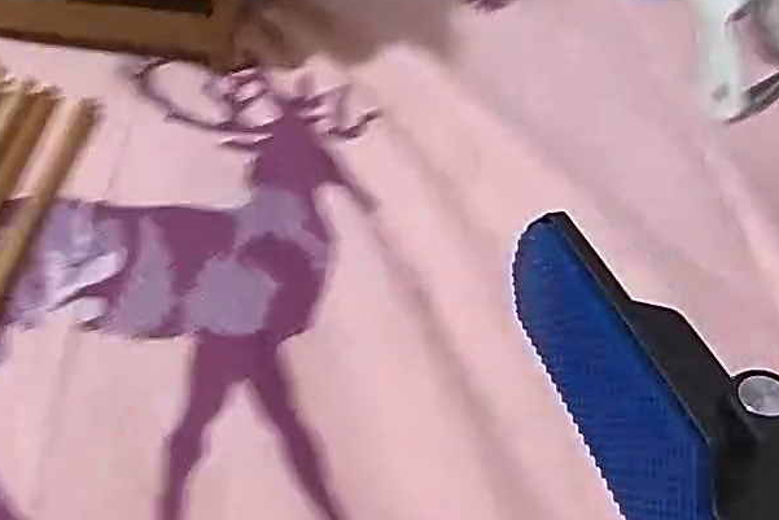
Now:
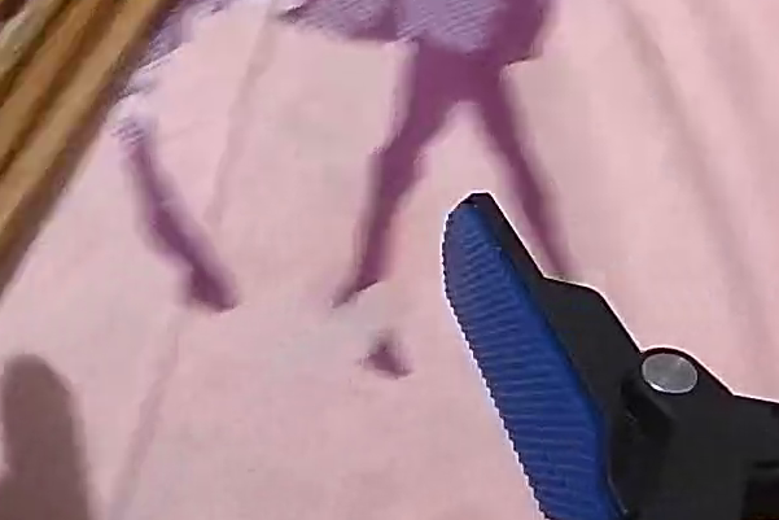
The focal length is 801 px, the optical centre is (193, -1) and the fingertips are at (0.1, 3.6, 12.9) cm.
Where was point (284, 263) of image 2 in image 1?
out of view
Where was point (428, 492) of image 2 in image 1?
out of view
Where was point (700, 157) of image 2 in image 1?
[470, 390]
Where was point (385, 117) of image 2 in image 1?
[174, 404]
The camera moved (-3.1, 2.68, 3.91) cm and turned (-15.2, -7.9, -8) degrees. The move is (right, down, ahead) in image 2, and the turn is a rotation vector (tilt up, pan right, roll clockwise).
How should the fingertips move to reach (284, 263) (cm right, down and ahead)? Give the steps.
Same point in image 1: out of view, so can't triangulate
Depth ≈ 14.7 cm
Right of the camera ≈ 1.7 cm
Down from the camera ≈ 5.1 cm
Offset = (right, down, depth) − fingertips = (1.7, 5.1, 14.7) − (0.1, 3.6, 12.9) = (1.6, 1.5, 1.8) cm
Between the fingers? no
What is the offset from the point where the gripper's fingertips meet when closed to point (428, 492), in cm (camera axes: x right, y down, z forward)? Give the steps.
Same point in image 1: out of view, so can't triangulate
Depth ≈ 11.2 cm
Right of the camera ≈ 4.0 cm
Down from the camera ≈ 8.3 cm
Offset = (right, down, depth) − fingertips = (4.0, 8.3, 11.2) − (0.1, 3.6, 12.9) = (3.9, 4.7, -1.7) cm
Between the fingers? no
